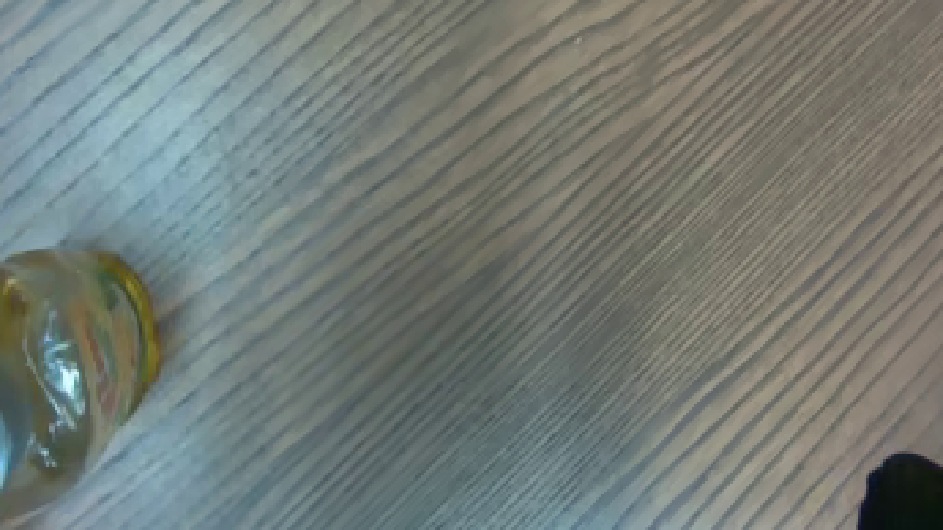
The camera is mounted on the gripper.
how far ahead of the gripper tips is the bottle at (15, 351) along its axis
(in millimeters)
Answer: 83mm or so.
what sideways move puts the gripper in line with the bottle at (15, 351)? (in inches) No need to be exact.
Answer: For the bottle at (15, 351): 4in to the left.
